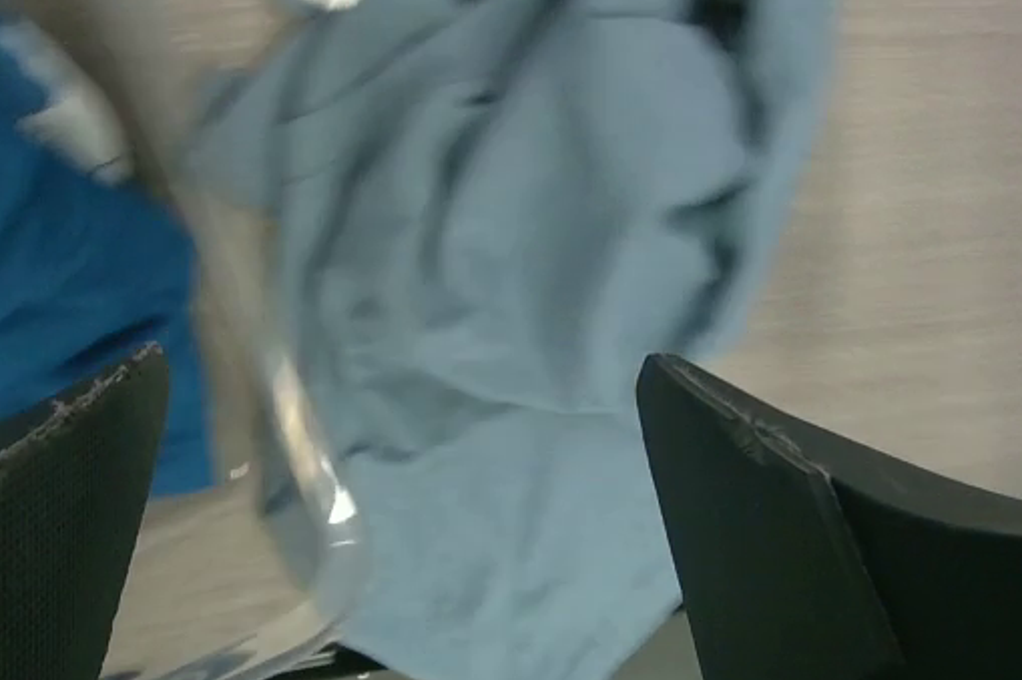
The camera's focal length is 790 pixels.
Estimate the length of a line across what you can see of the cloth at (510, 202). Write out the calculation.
Real span ≈ 24.2 cm
Opposite edges: (209, 114), (762, 276)
Span in the image = sqrt((762 - 209)^2 + (276 - 114)^2) = 576 px
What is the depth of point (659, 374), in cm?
14.1
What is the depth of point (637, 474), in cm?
40.4
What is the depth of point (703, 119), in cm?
29.1
